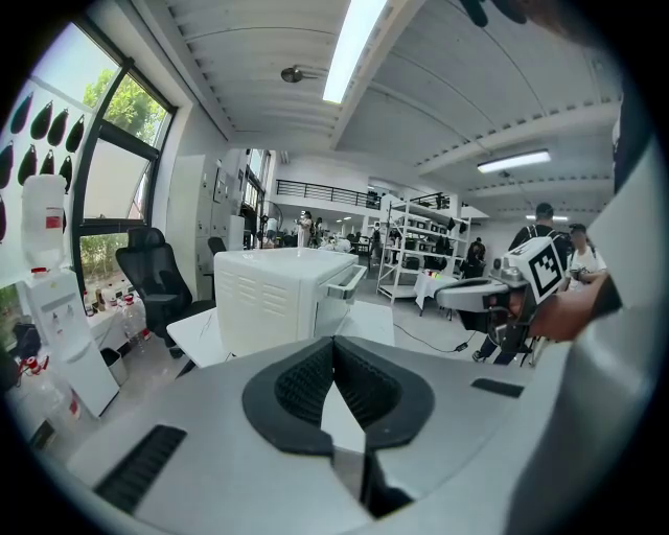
the oven at pixel <277, 298> camera range (feet):
0.8
the spot at <336, 138> camera range (feet):
7.3
the spot at <202, 262> camera range (feet):
4.9
